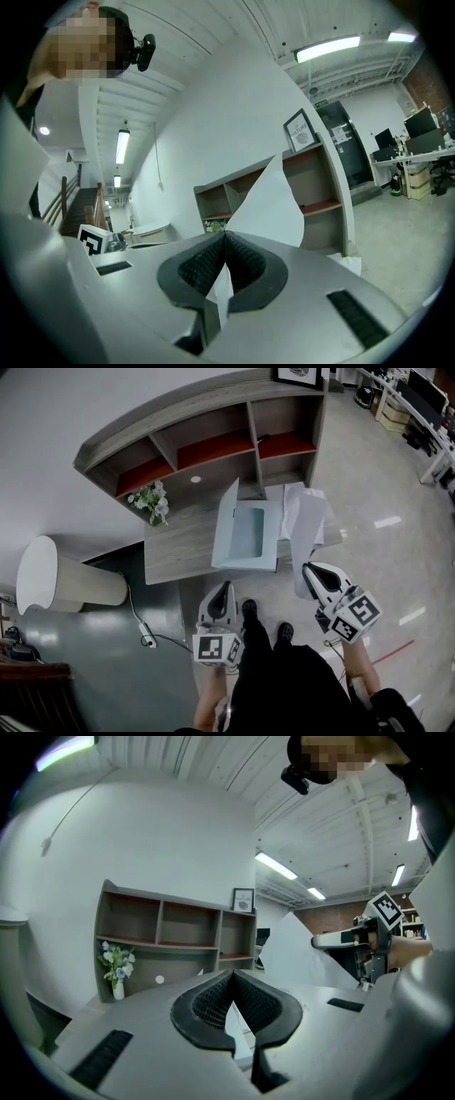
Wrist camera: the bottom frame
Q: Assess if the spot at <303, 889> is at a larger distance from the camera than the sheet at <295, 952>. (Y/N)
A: Y
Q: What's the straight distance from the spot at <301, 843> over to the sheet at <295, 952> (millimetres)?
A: 2491 millimetres
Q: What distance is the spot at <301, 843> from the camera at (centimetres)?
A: 165.5 centimetres
